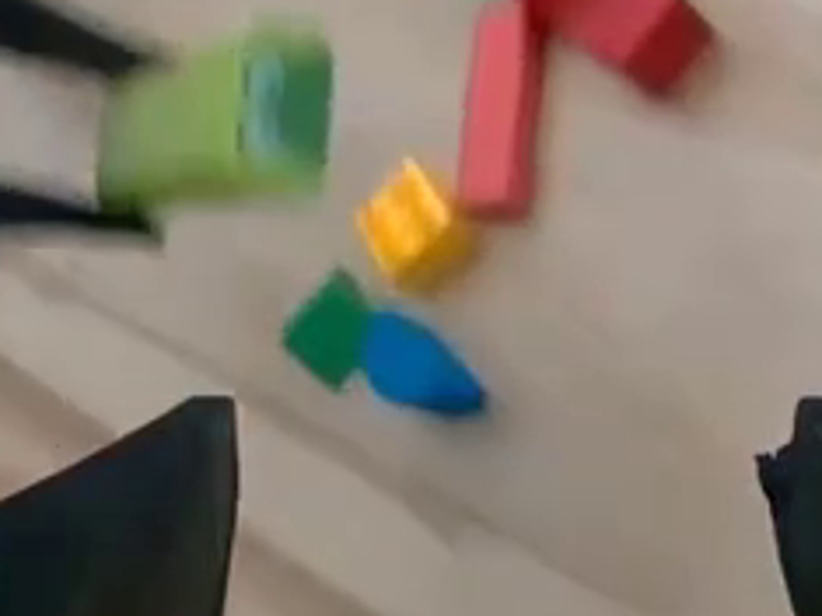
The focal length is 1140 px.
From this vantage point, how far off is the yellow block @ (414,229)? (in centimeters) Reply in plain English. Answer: The yellow block @ (414,229) lies at roughly 40.0cm from the camera.
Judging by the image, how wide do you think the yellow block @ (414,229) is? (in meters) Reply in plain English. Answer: A grasp on the yellow block @ (414,229) requires a jaw opening of about 0.039m.
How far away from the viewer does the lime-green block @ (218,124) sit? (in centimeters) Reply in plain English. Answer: The camera is separated from the lime-green block @ (218,124) by 17.2cm.
